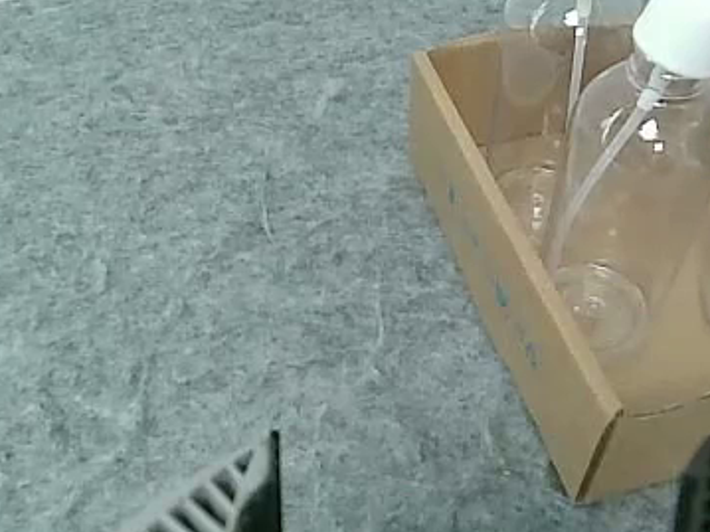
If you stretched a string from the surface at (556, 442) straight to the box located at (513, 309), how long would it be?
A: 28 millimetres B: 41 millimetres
B
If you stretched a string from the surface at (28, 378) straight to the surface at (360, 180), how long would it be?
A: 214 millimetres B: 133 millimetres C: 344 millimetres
B
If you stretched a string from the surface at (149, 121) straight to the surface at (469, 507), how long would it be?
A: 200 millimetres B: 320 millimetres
A
